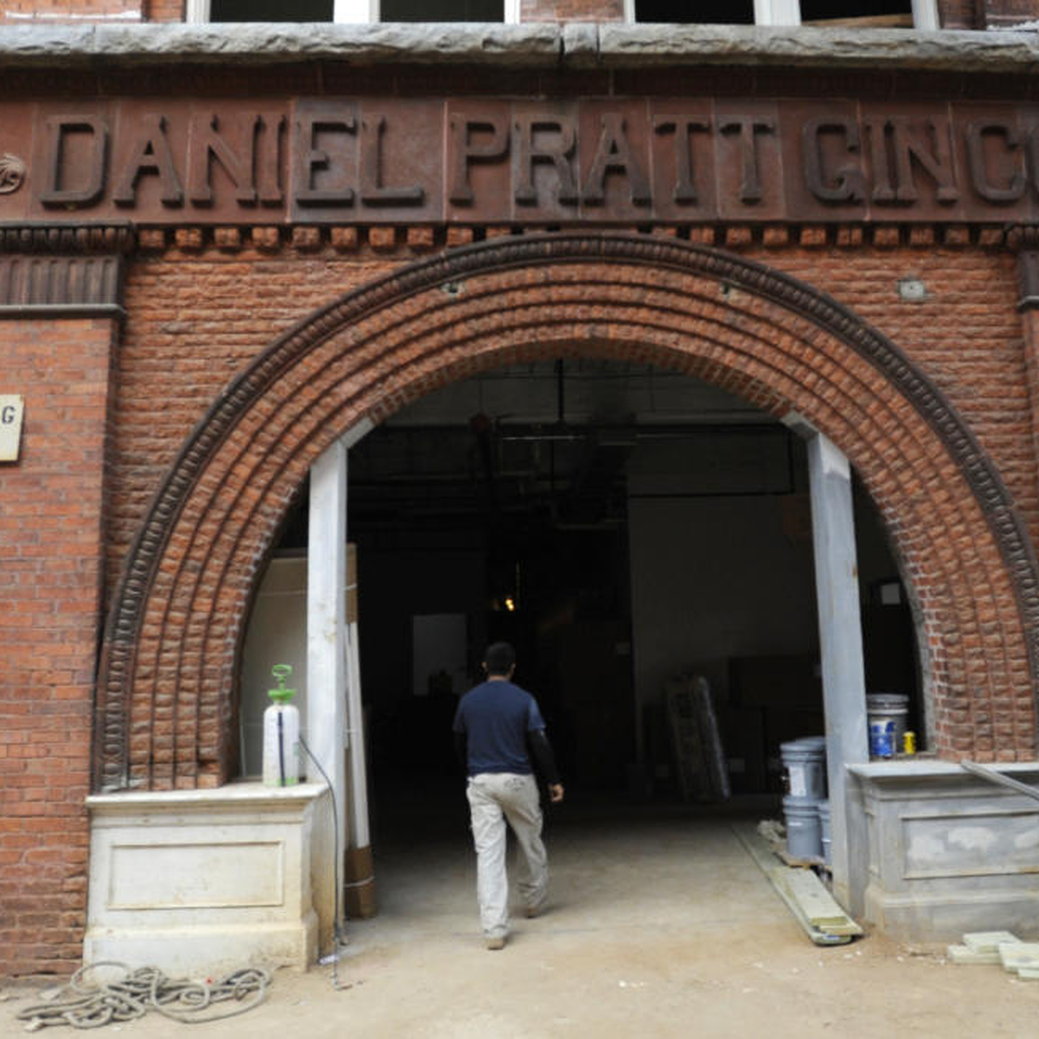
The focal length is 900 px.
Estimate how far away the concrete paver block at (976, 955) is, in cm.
498.0
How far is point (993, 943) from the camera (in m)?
5.070
